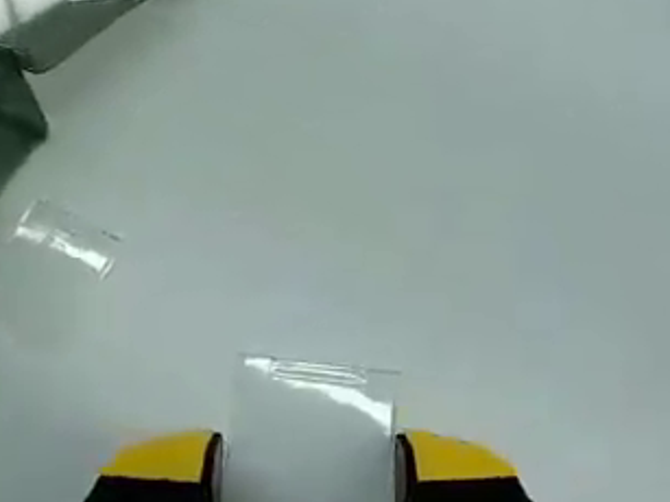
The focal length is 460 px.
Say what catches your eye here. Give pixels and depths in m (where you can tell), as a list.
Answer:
- clear divider (313, 409)
- white table (496, 114): 0.190 m

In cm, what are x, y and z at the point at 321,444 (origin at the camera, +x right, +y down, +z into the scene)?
(-0.3, 5.6, 12.5)

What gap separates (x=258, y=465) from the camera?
0.12 metres

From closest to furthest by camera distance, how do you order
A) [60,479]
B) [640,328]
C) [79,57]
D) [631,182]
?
[60,479] → [640,328] → [631,182] → [79,57]

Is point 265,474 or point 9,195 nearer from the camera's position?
point 265,474

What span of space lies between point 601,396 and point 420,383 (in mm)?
66

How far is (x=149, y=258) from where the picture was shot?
0.15 m

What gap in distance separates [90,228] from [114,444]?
0.262 feet

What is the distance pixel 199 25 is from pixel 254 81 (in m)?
0.06

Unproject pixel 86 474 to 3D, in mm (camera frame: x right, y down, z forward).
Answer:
(-74, 70, 114)

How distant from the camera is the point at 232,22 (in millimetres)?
215

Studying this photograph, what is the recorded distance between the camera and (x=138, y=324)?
0.455 feet

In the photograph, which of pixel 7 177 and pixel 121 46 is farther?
pixel 121 46

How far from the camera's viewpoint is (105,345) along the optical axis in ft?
0.44

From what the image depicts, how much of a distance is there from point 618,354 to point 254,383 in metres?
0.13

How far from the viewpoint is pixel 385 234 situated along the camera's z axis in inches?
6.23

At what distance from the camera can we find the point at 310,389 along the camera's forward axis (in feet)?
0.43

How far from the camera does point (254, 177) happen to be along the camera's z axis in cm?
16.7
